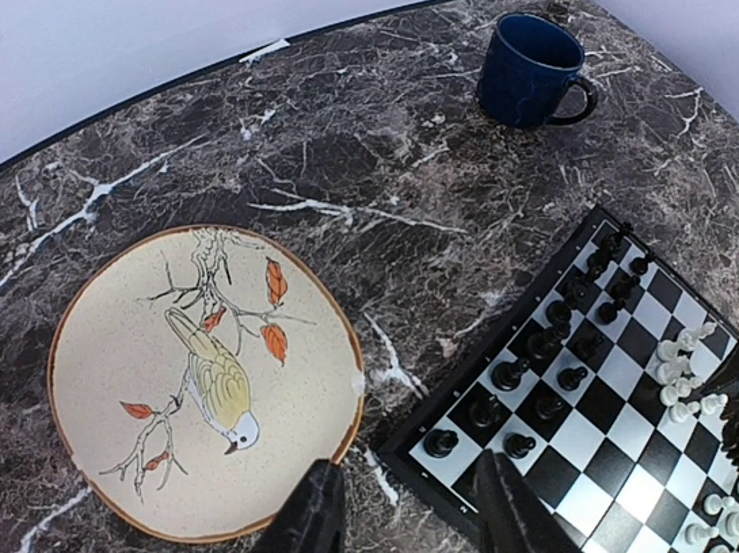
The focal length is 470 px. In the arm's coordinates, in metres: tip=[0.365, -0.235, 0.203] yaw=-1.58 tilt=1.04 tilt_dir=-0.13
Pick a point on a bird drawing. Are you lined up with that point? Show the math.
Bird drawing: pixel (217, 384)
Spot straight below the gripper: (352, 499)
Offset right in the image ≈ -0.087 m
Offset up in the image ≈ 0.064 m
Image right, in the arm's axes = (cos(yaw), sin(yaw)) = (cos(-1.58), sin(-1.58)) = (-0.009, -1.000)
Image up, in the arm's axes = (-sin(yaw), cos(yaw)) = (1.000, -0.009)
Move = offset right × image right + offset up × image up = -0.087 × (-0.009, -1.000) + 0.064 × (1.000, -0.009) = (0.065, 0.086) m
New position = tip + move = (0.365, -0.235) + (0.065, 0.086) = (0.430, -0.149) m
Length of the move = √(0.065² + 0.086²) = 0.108 m
Lined up (within 0.02 m)? 0.108 ≥ 0.02, so no
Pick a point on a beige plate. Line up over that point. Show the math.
Beige plate: pixel (202, 349)
Spot straight below the gripper: (352, 499)
Offset right in the image ≈ -0.100 m
Offset up in the image ≈ 0.086 m
Image right, in the arm's axes = (cos(yaw), sin(yaw)) = (cos(-1.58), sin(-1.58)) = (-0.009, -1.000)
Image up, in the arm's axes = (-sin(yaw), cos(yaw)) = (1.000, -0.009)
Move = offset right × image right + offset up × image up = -0.100 × (-0.009, -1.000) + 0.086 × (1.000, -0.009) = (0.087, 0.099) m
New position = tip + move = (0.365, -0.235) + (0.087, 0.099) = (0.452, -0.136) m
Length of the move = √(0.087² + 0.099²) = 0.132 m
Lined up before moving (within 0.02 m)? 0.132 ≥ 0.02, so no
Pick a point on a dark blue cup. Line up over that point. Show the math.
Dark blue cup: pixel (513, 86)
Spot straight below the gripper: (352, 499)
Offset right in the image ≈ 0.127 m
Offset up in the image ≈ 0.329 m
Image right, in the arm's axes = (cos(yaw), sin(yaw)) = (cos(-1.58), sin(-1.58)) = (-0.009, -1.000)
Image up, in the arm's axes = (-sin(yaw), cos(yaw)) = (1.000, -0.009)
Move = offset right × image right + offset up × image up = 0.127 × (-0.009, -1.000) + 0.329 × (1.000, -0.009) = (0.328, -0.130) m
New position = tip + move = (0.365, -0.235) + (0.328, -0.130) = (0.693, -0.365) m
Length of the move = √(0.328² + (-0.130)²) = 0.353 m
Lined up before moving (within 0.02 m)? 0.353 ≥ 0.02, so no
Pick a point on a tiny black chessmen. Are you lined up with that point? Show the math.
Tiny black chessmen: pixel (555, 391)
Spot straight below the gripper: (352, 499)
Offset right in the image ≈ 0.130 m
Offset up in the image ≈ 0.066 m
Image right, in the arm's axes = (cos(yaw), sin(yaw)) = (cos(-1.58), sin(-1.58)) = (-0.009, -1.000)
Image up, in the arm's axes = (-sin(yaw), cos(yaw)) = (1.000, -0.009)
Move = offset right × image right + offset up × image up = 0.130 × (-0.009, -1.000) + 0.066 × (1.000, -0.009) = (0.065, -0.131) m
New position = tip + move = (0.365, -0.235) + (0.065, -0.131) = (0.430, -0.366) m
Length of the move = √(0.065² + (-0.131)²) = 0.146 m
Lined up (within 0.02 m)? 0.146 ≥ 0.02, so no
